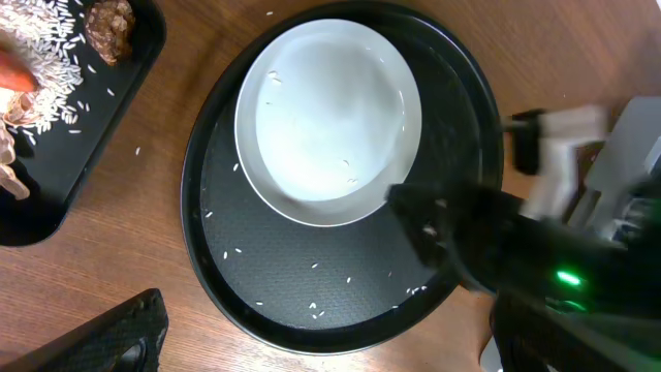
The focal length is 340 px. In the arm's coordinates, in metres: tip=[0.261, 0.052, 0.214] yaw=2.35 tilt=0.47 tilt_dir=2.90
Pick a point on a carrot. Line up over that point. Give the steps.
Carrot: at (17, 78)
Where the gripper would land: (231, 173)
Error right in the picture ≈ -0.134 m
Error up in the picture ≈ 0.075 m
Picture right, in the arm's axes = (cos(yaw), sin(yaw)) = (cos(2.35), sin(2.35)) = (-0.703, 0.711)
Picture up, in the arm's axes = (-sin(yaw), cos(yaw)) = (-0.711, -0.703)
Move = error right × picture right + error up × picture up = -0.134 × (-0.703, 0.711) + 0.075 × (-0.711, -0.703) = (0.041, -0.148) m
Goal = tip + move = (0.261, 0.052) + (0.041, -0.148) = (0.302, -0.096) m
Distance to move = √(0.041² + (-0.148)²) = 0.154 m
Lined up before the move (within 0.02 m)? 0.154 ≥ 0.02, so no
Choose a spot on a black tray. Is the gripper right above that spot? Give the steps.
Black tray: at (54, 164)
Where the gripper would land: (231, 173)
Error right in the picture ≈ -0.127 m
Error up in the picture ≈ 0.015 m
Picture right, in the arm's axes = (cos(yaw), sin(yaw)) = (cos(2.35), sin(2.35)) = (-0.703, 0.711)
Picture up, in the arm's axes = (-sin(yaw), cos(yaw)) = (-0.711, -0.703)
Move = error right × picture right + error up × picture up = -0.127 × (-0.703, 0.711) + 0.015 × (-0.711, -0.703) = (0.079, -0.101) m
Goal = tip + move = (0.261, 0.052) + (0.079, -0.101) = (0.340, -0.049) m
Distance to move = √(0.079² + (-0.101)²) = 0.128 m
Lined up (within 0.02 m)? 0.128 ≥ 0.02, so no
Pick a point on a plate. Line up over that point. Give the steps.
Plate: at (328, 115)
Where the gripper would land: (231, 173)
Error right in the picture ≈ 0.090 m
Error up in the picture ≈ 0.051 m
Picture right, in the arm's axes = (cos(yaw), sin(yaw)) = (cos(2.35), sin(2.35)) = (-0.703, 0.711)
Picture up, in the arm's axes = (-sin(yaw), cos(yaw)) = (-0.711, -0.703)
Move = error right × picture right + error up × picture up = 0.090 × (-0.703, 0.711) + 0.051 × (-0.711, -0.703) = (-0.100, 0.028) m
Goal = tip + move = (0.261, 0.052) + (-0.100, 0.028) = (0.161, 0.080) m
Distance to move = √((-0.100)² + 0.028²) = 0.104 m
Lined up before the move (within 0.02 m)? 0.104 ≥ 0.02, so no
